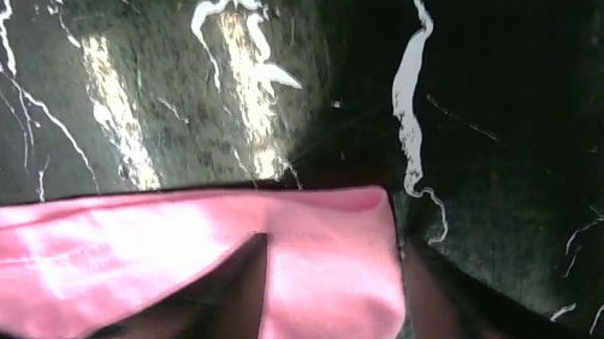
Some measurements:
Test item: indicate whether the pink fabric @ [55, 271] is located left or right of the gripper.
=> Left
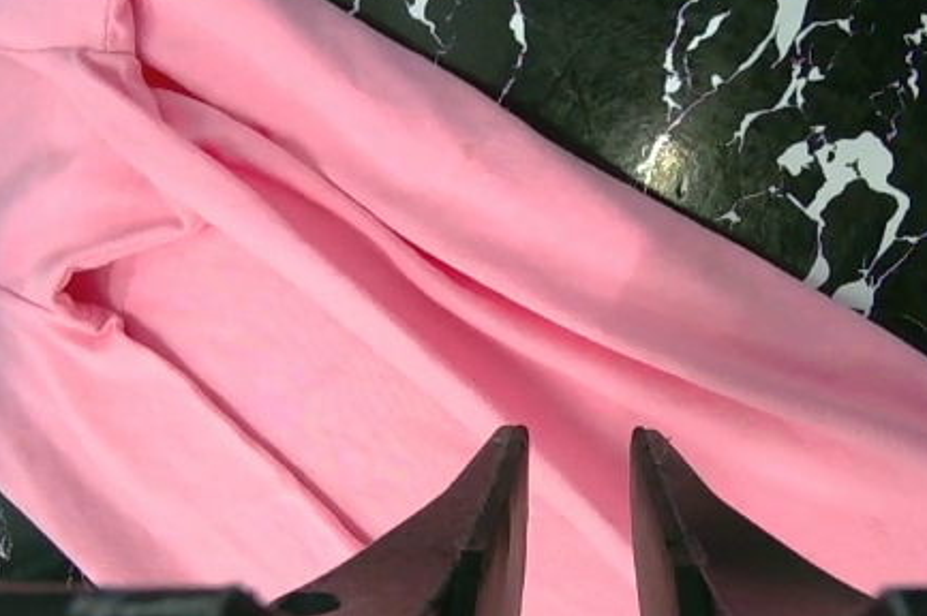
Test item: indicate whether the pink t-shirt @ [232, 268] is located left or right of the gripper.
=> Left
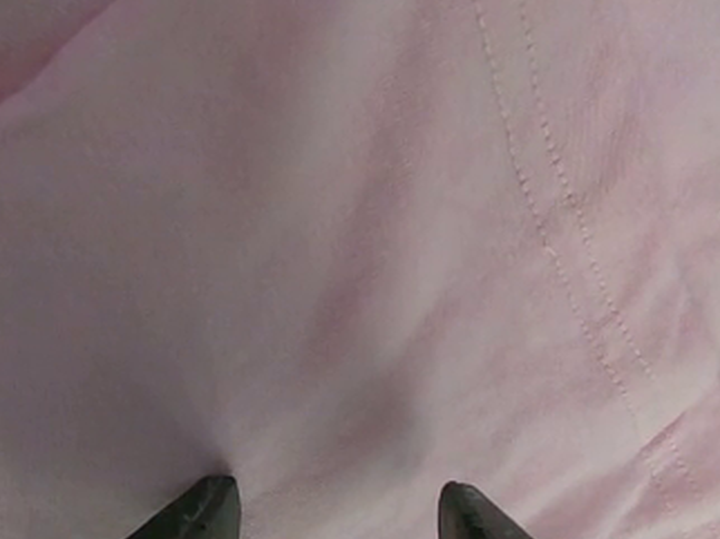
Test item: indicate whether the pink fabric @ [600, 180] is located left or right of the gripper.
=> Right
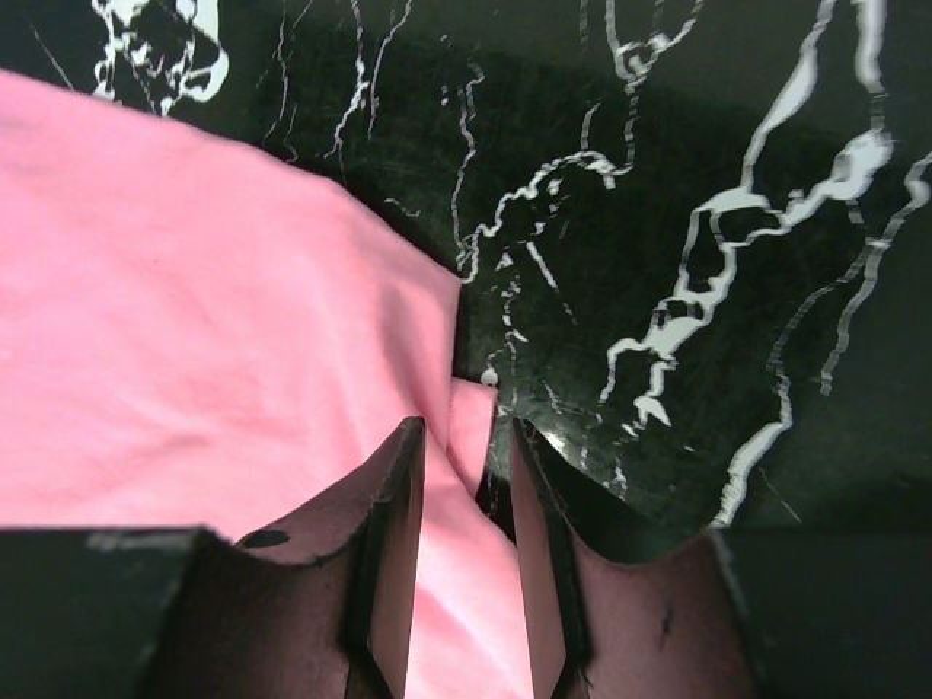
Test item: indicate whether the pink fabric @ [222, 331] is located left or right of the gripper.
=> Left
